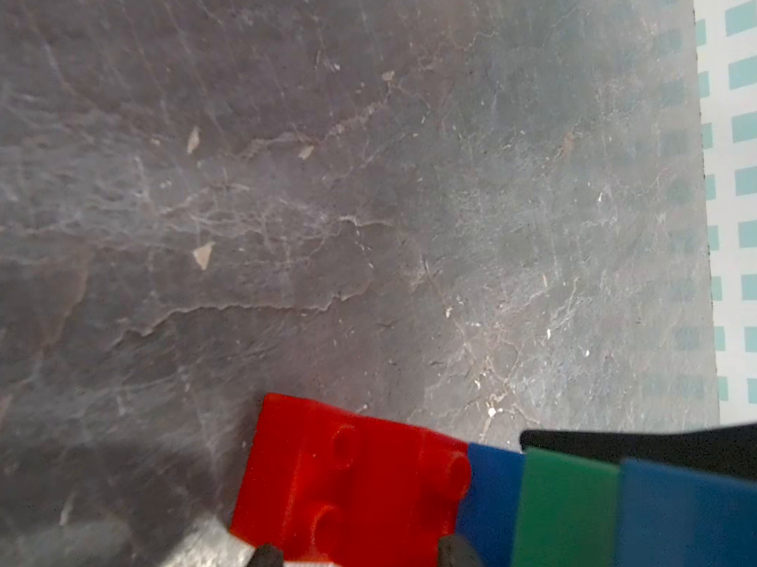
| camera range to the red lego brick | 11.1 cm |
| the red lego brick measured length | 5.0 cm |
